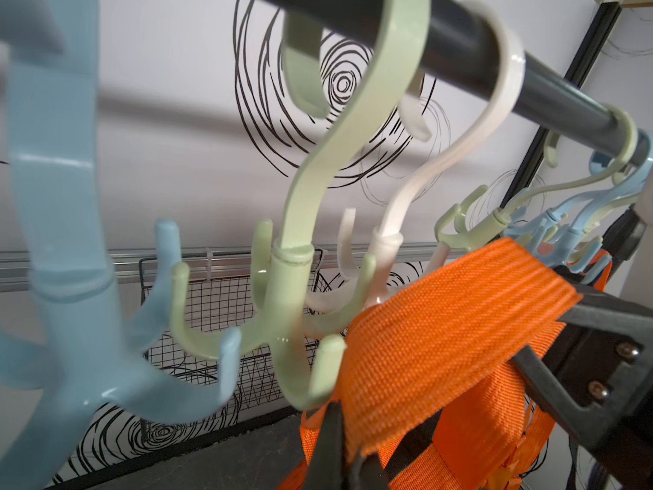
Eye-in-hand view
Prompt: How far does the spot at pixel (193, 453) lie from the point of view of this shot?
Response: 58.8 cm

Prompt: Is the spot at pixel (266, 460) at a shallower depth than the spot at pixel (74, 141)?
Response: Nope

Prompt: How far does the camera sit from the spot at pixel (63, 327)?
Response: 7.5 cm

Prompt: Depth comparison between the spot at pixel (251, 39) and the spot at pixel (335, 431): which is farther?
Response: The spot at pixel (251, 39)

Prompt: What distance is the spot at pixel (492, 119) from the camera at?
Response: 8.7 cm

